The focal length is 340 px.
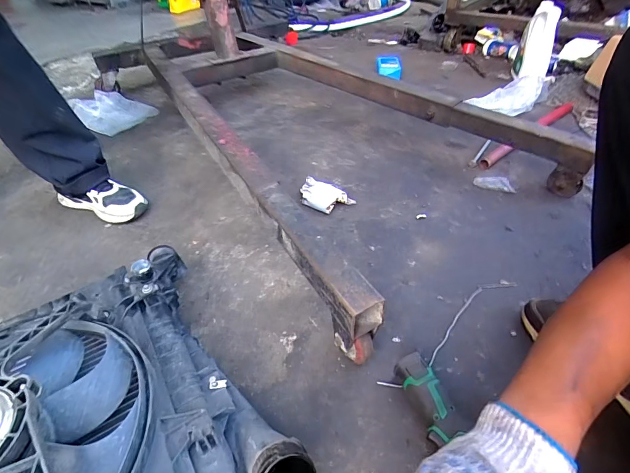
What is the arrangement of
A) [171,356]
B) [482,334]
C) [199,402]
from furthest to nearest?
[482,334] → [171,356] → [199,402]

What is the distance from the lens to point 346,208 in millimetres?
975

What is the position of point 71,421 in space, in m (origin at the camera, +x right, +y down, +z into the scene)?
(-0.301, 0.229, 0.428)

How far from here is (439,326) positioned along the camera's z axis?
67.8 cm

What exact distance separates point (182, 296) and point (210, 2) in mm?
1265

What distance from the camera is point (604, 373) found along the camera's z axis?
0.304m

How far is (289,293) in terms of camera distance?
76.1cm

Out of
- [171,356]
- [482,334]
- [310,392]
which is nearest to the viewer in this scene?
[171,356]

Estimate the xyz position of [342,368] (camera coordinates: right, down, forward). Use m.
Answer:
(0.050, 0.237, 0.619)

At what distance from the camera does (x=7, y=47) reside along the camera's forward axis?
783mm

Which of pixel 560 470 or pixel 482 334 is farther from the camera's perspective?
pixel 482 334

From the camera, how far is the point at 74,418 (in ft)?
1.410

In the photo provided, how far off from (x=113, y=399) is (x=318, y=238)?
0.382m

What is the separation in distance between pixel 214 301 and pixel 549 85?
5.691ft

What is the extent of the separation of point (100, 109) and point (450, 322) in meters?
1.701

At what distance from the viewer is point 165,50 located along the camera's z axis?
1.811 meters

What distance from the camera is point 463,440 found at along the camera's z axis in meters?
0.278

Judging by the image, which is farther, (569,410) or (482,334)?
(482,334)

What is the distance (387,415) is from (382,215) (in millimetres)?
531

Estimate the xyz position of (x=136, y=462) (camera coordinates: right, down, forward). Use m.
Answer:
(-0.204, 0.258, 0.395)

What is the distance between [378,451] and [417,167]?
2.917 feet

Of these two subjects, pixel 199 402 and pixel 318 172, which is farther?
pixel 318 172

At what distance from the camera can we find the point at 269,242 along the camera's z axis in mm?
881
